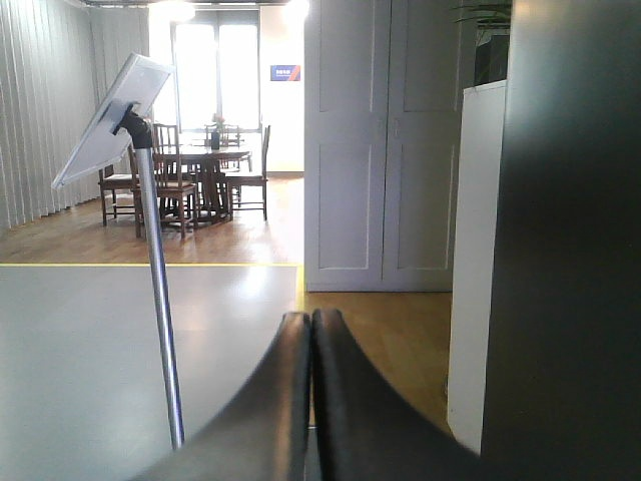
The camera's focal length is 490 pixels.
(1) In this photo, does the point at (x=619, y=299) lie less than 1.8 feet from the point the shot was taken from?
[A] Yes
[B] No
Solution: [B] No
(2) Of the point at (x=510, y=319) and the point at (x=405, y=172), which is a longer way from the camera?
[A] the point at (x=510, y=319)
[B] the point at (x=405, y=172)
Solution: [B] the point at (x=405, y=172)
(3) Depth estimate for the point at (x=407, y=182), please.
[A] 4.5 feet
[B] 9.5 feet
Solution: [B] 9.5 feet
